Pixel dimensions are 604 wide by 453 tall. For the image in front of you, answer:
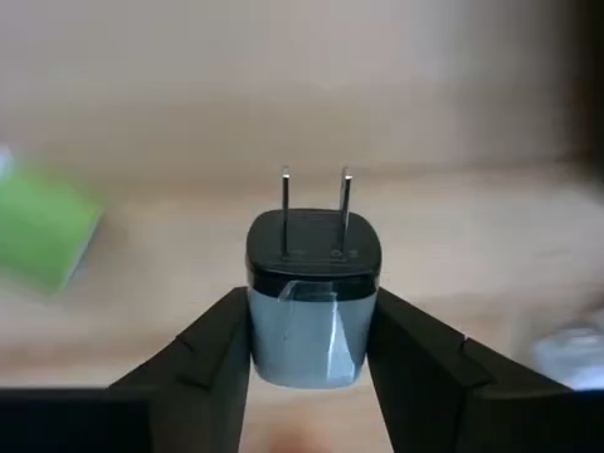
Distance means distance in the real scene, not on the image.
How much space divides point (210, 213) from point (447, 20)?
0.106 meters

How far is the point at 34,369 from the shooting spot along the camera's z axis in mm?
154

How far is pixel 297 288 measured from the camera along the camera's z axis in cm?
8.1

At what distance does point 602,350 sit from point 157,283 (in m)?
0.186

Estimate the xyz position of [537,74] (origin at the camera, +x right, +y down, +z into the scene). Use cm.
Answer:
(8.6, -5.6, 15.5)

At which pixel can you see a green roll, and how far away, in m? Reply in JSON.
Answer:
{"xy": [18, 220], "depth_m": 0.107}

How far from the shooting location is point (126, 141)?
5.28 inches

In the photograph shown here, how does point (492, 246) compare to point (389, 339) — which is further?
point (492, 246)

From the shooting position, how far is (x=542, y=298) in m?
0.191

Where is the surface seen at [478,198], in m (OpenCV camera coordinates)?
(0.070, -0.011, 0.167)

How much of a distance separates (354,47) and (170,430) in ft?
0.430

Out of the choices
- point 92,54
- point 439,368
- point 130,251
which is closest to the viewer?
point 439,368

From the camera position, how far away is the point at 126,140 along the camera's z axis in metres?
0.134

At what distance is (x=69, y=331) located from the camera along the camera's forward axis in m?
0.152

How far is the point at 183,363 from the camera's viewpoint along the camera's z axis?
6.3cm

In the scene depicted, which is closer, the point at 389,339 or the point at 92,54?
the point at 389,339

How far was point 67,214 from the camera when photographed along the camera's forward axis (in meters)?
0.117

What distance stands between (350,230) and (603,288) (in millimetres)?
166

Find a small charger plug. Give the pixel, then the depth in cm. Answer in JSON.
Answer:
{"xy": [313, 285], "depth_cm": 8.0}
